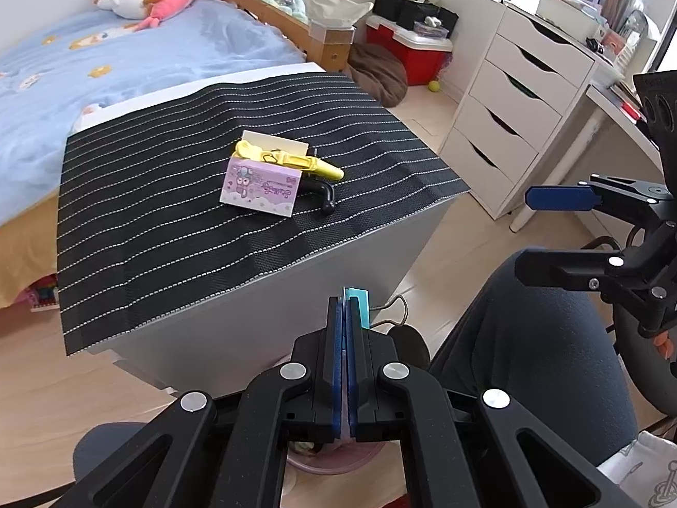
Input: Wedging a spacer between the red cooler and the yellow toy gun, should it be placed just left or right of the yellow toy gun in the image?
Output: Right
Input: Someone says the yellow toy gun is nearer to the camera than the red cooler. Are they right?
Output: Yes
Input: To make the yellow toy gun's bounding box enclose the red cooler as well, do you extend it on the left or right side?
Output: Right
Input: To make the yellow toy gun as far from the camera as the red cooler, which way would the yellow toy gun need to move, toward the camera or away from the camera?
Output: Away from the camera
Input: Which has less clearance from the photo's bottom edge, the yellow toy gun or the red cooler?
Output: The yellow toy gun
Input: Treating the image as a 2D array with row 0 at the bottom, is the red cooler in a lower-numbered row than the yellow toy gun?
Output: No
